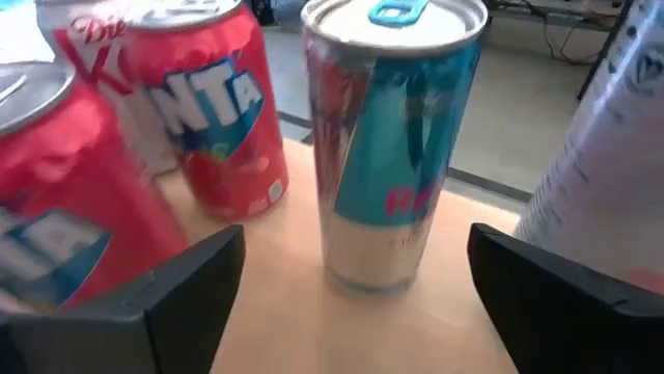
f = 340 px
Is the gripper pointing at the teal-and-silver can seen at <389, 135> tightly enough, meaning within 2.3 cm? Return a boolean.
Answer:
false
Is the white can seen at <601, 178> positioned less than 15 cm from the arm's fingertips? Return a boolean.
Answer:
true
